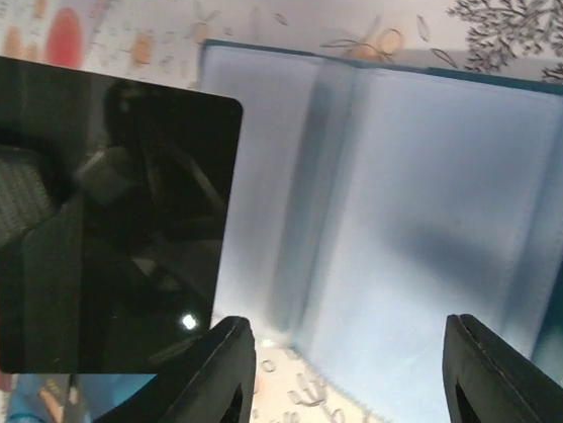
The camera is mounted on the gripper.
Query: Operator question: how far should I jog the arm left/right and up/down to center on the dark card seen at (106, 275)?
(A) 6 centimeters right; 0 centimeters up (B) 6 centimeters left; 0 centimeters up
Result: (B)
